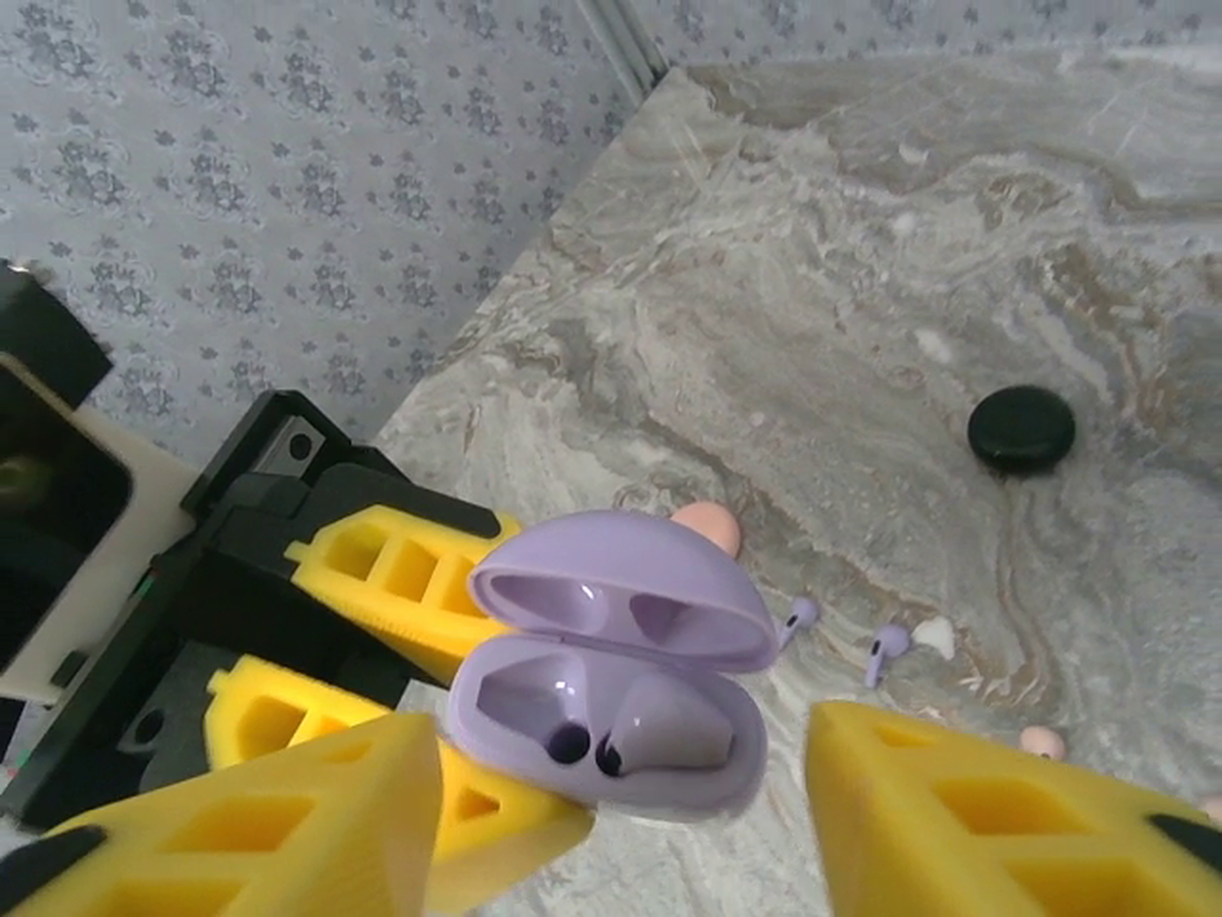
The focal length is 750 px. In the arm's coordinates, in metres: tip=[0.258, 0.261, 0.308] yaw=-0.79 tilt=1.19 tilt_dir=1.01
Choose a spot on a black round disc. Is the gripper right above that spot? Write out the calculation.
Black round disc: pixel (1020, 430)
Where the gripper would land: (667, 767)
Error right in the picture ≈ 0.087 m
Error up in the picture ≈ 0.211 m
Picture right, in the arm's axes = (cos(yaw), sin(yaw)) = (cos(-0.79), sin(-0.79)) = (0.704, -0.710)
Picture up, in the arm's axes = (-sin(yaw), cos(yaw)) = (0.710, 0.704)
Move = error right × picture right + error up × picture up = 0.087 × (0.704, -0.710) + 0.211 × (0.710, 0.704) = (0.211, 0.087) m
New position = tip + move = (0.258, 0.261) + (0.211, 0.087) = (0.469, 0.348) m
Distance to move = √(0.211² + 0.087²) = 0.228 m
Lined up (within 0.02 m)? 0.228 ≥ 0.02, so no
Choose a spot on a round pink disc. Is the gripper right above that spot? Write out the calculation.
Round pink disc: pixel (711, 514)
Where the gripper would land: (667, 767)
Error right in the picture ≈ -0.082 m (measured parallel to the ground, though from here the point appears right of the landing spot)
Error up in the picture ≈ 0.222 m
Picture right, in the arm's axes = (cos(yaw), sin(yaw)) = (cos(-0.79), sin(-0.79)) = (0.704, -0.710)
Picture up, in the arm's axes = (-sin(yaw), cos(yaw)) = (0.710, 0.704)
Move = error right × picture right + error up × picture up = -0.082 × (0.704, -0.710) + 0.222 × (0.710, 0.704) = (0.100, 0.215) m
New position = tip + move = (0.258, 0.261) + (0.100, 0.215) = (0.358, 0.476) m
Distance to move = √(0.100² + 0.215²) = 0.237 m
Lined up (within 0.02 m)? 0.237 ≥ 0.02, so no
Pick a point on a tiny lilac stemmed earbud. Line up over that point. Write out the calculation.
Tiny lilac stemmed earbud: pixel (892, 640)
Where the gripper would land: (667, 767)
Error right in the picture ≈ -0.003 m
Error up in the picture ≈ 0.128 m
Picture right, in the arm's axes = (cos(yaw), sin(yaw)) = (cos(-0.79), sin(-0.79)) = (0.704, -0.710)
Picture up, in the arm's axes = (-sin(yaw), cos(yaw)) = (0.710, 0.704)
Move = error right × picture right + error up × picture up = -0.003 × (0.704, -0.710) + 0.128 × (0.710, 0.704) = (0.089, 0.092) m
New position = tip + move = (0.258, 0.261) + (0.089, 0.092) = (0.347, 0.353) m
Distance to move = √(0.089² + 0.092²) = 0.128 m
Lined up already (within 0.02 m)? 0.128 ≥ 0.02, so no
